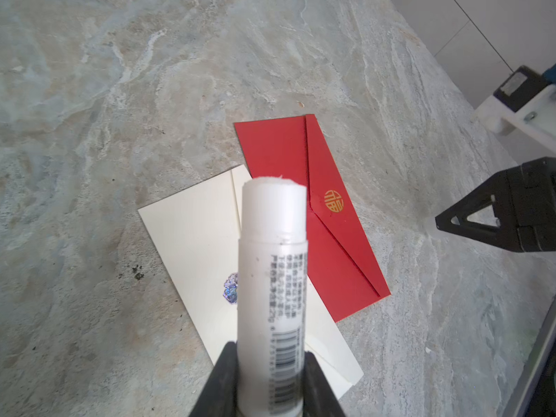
the white glue stick located at 272,288 z distance from camera (cm): 7.4
dist the spot at pixel 328,224 to the white glue stick located at 272,288 (cm): 19.3
the spot at pixel 22,89 ↔ the spot at pixel 123,302 distance (cm): 20.4
